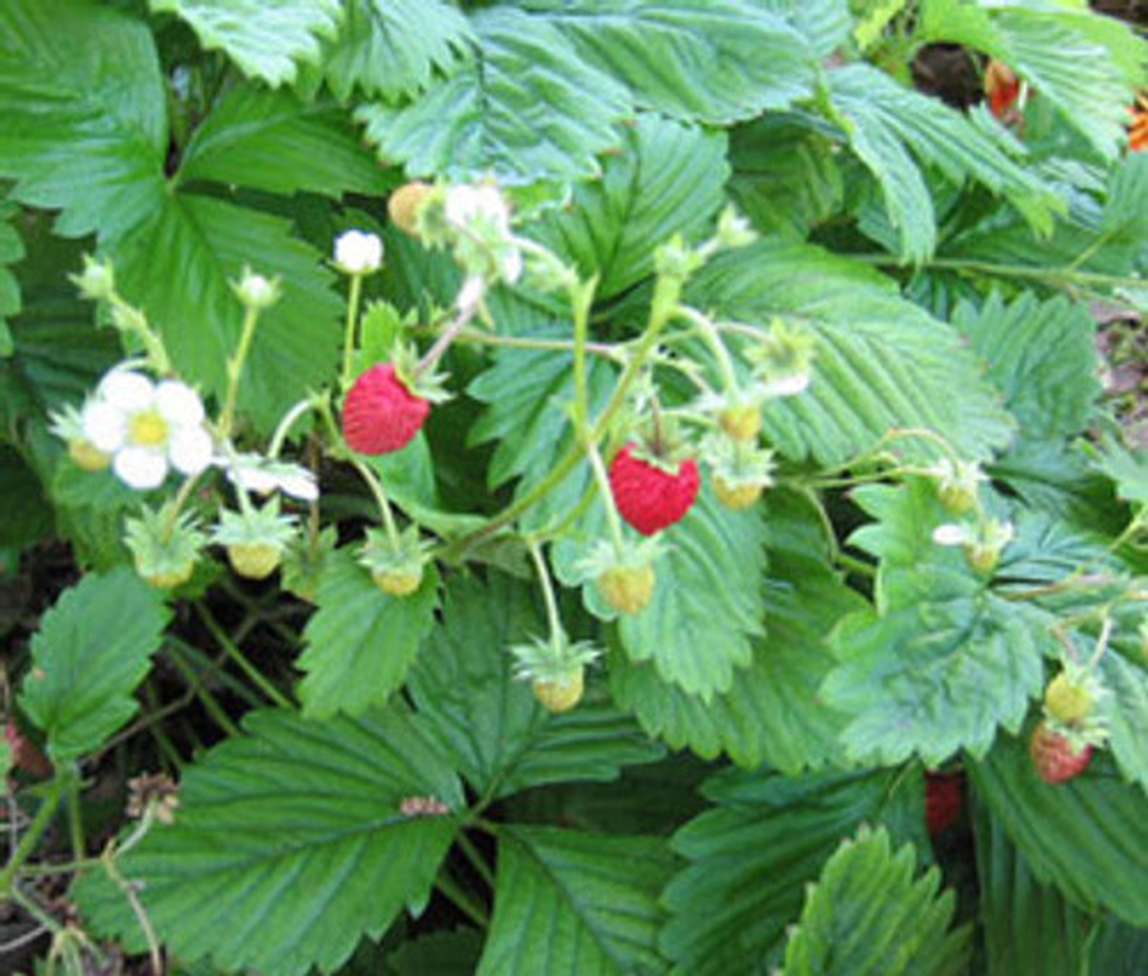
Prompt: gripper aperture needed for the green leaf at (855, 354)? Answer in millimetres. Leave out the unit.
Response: 33

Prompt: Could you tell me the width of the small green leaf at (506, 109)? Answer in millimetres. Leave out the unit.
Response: 28

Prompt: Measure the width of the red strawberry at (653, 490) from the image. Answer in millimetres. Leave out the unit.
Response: 11

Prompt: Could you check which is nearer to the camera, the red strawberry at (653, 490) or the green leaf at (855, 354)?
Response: red strawberry

